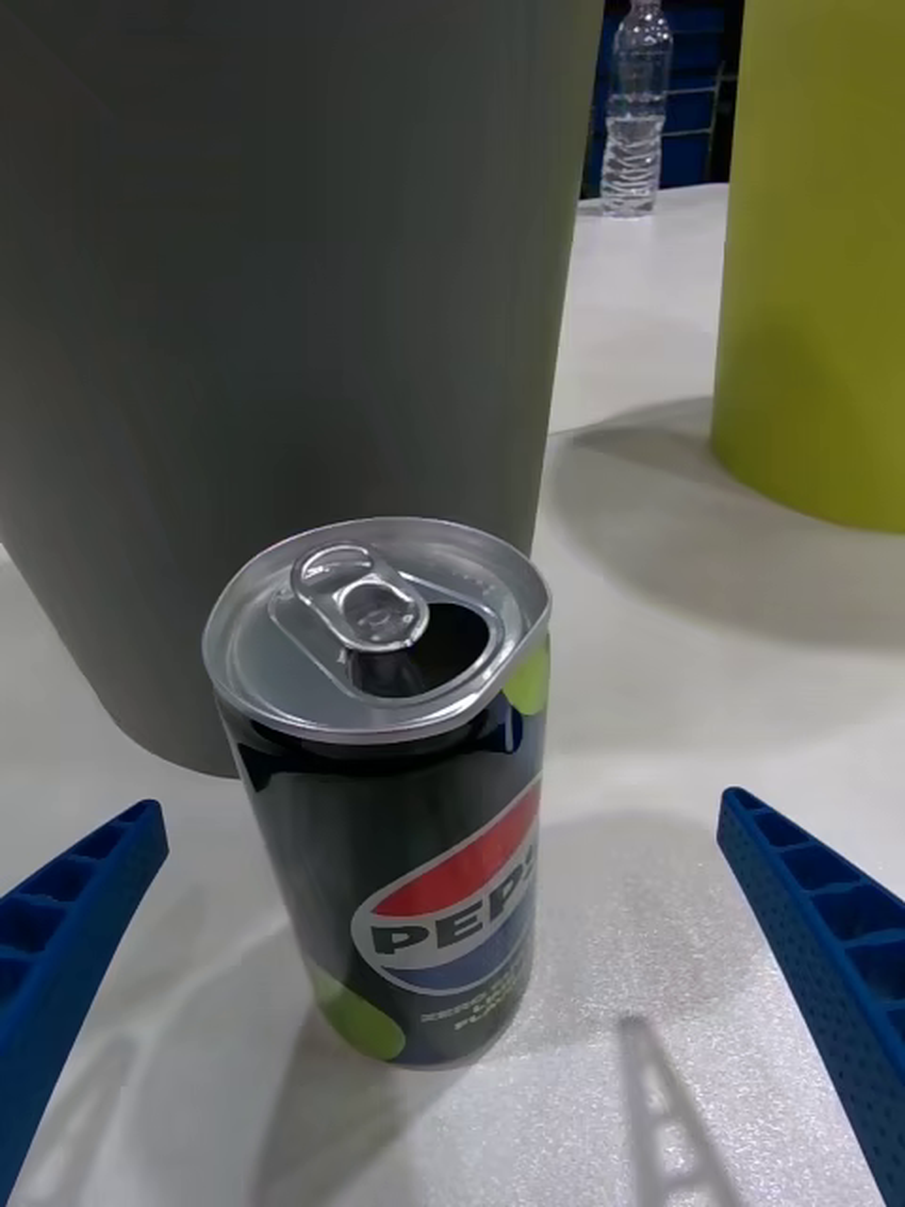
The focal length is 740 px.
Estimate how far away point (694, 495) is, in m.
0.341
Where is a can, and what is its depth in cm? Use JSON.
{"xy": [393, 793], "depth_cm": 10.1}
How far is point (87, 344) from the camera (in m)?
0.132
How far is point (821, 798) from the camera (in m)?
0.205
